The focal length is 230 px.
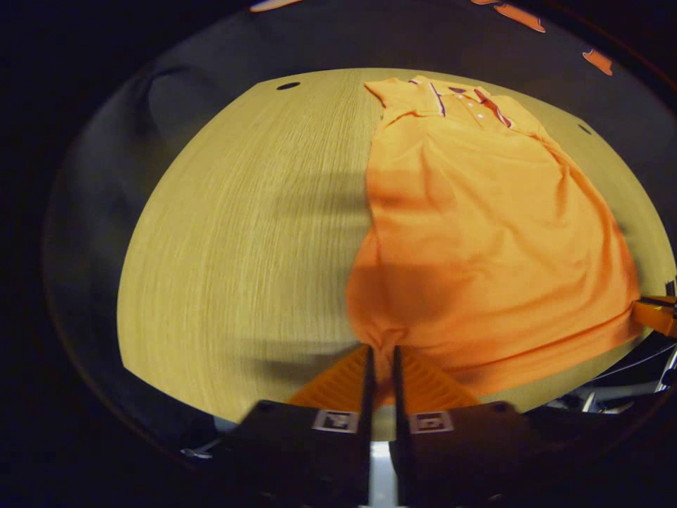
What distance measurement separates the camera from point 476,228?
152 mm

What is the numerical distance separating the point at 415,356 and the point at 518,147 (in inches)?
12.24

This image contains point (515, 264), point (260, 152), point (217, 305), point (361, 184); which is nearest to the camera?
point (515, 264)

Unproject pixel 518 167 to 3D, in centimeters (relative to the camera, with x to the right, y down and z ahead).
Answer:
(19.9, -11.7, 17.9)

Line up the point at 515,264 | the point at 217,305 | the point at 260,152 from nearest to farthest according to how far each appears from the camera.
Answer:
the point at 515,264
the point at 217,305
the point at 260,152

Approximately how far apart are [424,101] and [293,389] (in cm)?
42.2

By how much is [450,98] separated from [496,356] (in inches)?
16.80

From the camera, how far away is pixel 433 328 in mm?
129

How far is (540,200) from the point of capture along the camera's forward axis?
15.6 cm

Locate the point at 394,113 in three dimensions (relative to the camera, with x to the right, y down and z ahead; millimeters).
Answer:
(63, -213, 238)

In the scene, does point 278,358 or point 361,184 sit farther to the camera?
point 361,184

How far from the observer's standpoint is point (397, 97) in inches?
10.37

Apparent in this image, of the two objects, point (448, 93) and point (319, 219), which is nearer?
point (319, 219)

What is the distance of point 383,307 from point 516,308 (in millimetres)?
100

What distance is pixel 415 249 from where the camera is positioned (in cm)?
15.5

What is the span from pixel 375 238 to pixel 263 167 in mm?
160

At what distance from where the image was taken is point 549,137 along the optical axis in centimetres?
19.3

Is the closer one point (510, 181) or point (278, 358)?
point (278, 358)

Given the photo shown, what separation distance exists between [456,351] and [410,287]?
60 mm

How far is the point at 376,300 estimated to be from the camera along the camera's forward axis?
14.6 cm

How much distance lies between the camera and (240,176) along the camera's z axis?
0.226 m

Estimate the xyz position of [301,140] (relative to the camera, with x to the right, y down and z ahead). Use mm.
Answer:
(-51, -154, 240)

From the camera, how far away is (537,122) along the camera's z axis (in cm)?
21.6
